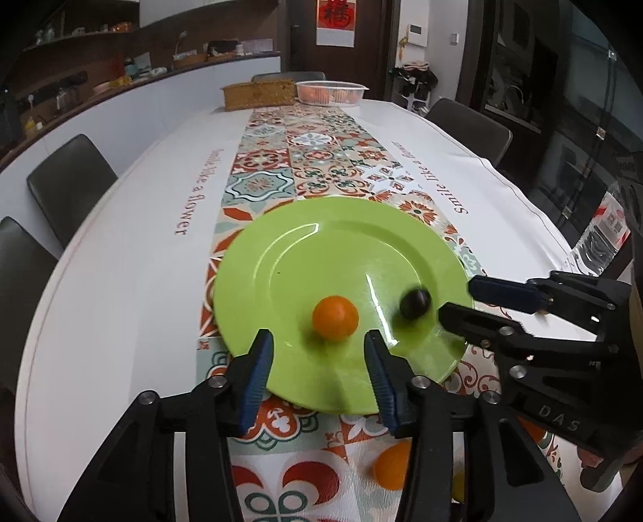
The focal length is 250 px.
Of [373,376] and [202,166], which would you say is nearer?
[373,376]

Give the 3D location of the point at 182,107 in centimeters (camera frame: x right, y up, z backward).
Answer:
(-98.0, 119.7, -128.2)

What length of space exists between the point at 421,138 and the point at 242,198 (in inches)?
19.19

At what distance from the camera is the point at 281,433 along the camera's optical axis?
0.135 m

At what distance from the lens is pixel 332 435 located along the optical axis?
0.135 meters

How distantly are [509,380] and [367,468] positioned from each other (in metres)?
0.108

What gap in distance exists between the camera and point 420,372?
146 millimetres

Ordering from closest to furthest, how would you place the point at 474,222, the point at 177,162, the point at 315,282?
the point at 315,282 < the point at 474,222 < the point at 177,162

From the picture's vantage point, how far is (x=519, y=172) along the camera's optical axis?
1640 millimetres

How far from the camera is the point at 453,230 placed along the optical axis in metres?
0.274

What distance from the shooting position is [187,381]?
0.152m

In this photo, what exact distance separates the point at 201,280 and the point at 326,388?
0.150 meters

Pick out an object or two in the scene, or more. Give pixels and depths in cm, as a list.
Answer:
- green plate (322, 249): 23.4 cm
- orange (335, 318): 15.6 cm

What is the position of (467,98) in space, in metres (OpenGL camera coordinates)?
(1.070, 1.255, -1.201)

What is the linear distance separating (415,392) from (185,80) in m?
1.997

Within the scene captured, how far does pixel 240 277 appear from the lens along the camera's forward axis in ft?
0.641

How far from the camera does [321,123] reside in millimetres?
547

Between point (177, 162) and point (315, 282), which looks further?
point (177, 162)
